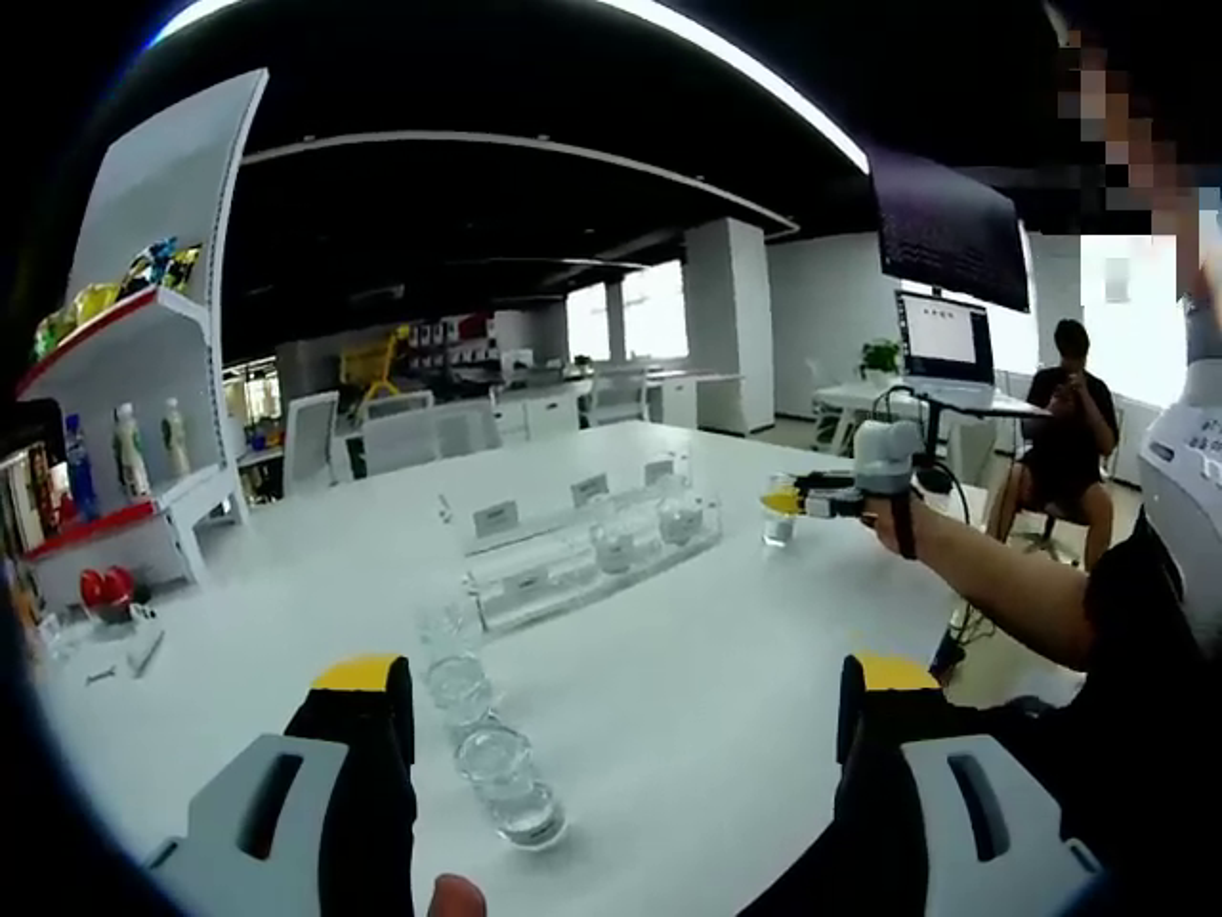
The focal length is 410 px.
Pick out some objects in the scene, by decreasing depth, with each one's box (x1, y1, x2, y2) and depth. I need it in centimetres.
white office chair: [584, 369, 649, 426], 303.2 cm
green potted plant: [859, 338, 899, 388], 245.9 cm
white office chair: [806, 359, 853, 451], 244.0 cm
white office chair: [357, 390, 433, 424], 197.4 cm
white office chair: [430, 399, 502, 458], 121.3 cm
white office chair: [283, 392, 338, 499], 118.1 cm
white office chair: [361, 409, 441, 478], 111.4 cm
laptop: [895, 290, 999, 407], 77.1 cm
clear glass jar: [762, 474, 796, 548], 50.3 cm
clear glass jar: [426, 653, 493, 745], 19.5 cm
clear glass jar: [456, 726, 565, 850], 14.5 cm

